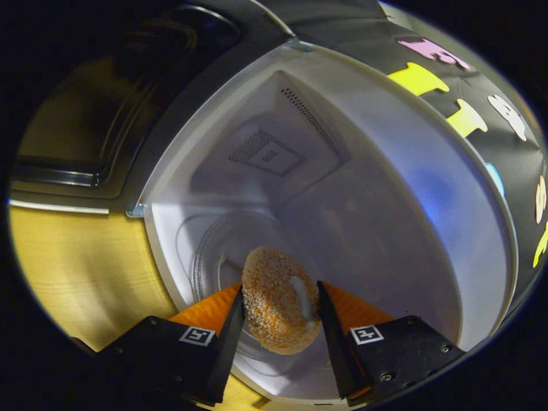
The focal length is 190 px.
Operator: Estimate the camera's range to the spot at pixel (271,288). (in inches)
Robot: 4.3
Operator: The doughnut near (279,300) — depth? (in inches)
Robot: 4.1
Operator: From the camera's viewpoint, is the spot at pixel (233,265) closer in than the spot at pixel (138,144)? (Y/N)
Robot: N
Operator: How far are the spot at pixel (235,187) and the doughnut near (279,300) from each other? (in inches)
Robot: 6.0
Operator: distance camera the spot at pixel (210,120)
(in inches)
Robot: 4.5
